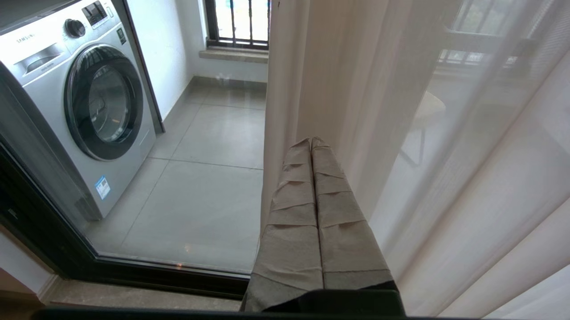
Figure out whether the spot at pixel (150, 113) or the spot at pixel (220, 86) is nearer the camera. -> The spot at pixel (150, 113)
Figure out whether the spot at pixel (245, 98) or the spot at pixel (54, 152) is nearer the camera. -> The spot at pixel (54, 152)
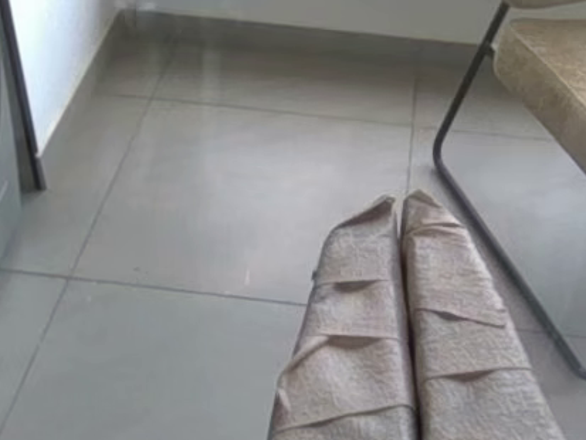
Figure out whether the spot at pixel (397, 46) or the spot at pixel (180, 348) is nearer the camera. -> The spot at pixel (180, 348)
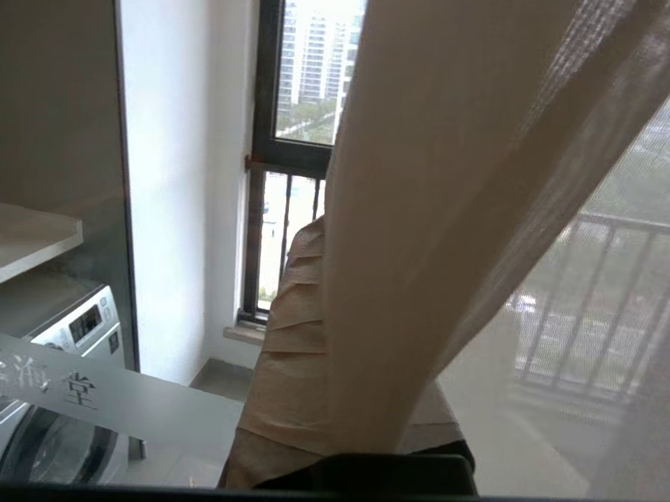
Figure out whether the spot at pixel (266, 85) or the spot at pixel (62, 430) is nearer the camera. -> The spot at pixel (62, 430)
